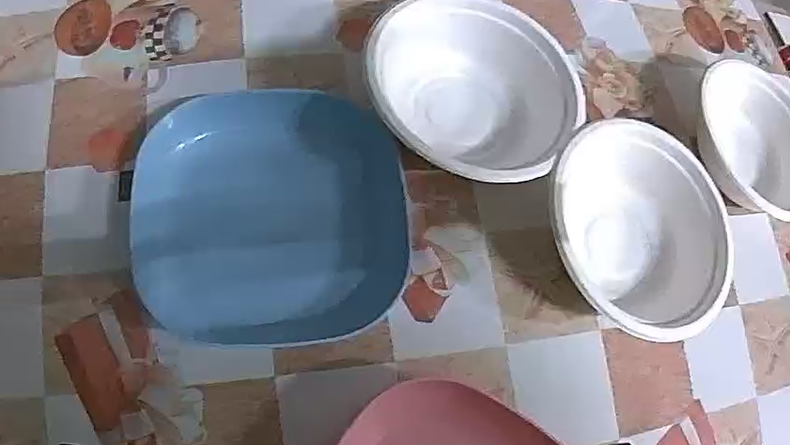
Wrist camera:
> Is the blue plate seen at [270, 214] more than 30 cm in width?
no
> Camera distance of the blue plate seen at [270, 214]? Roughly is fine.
30 cm
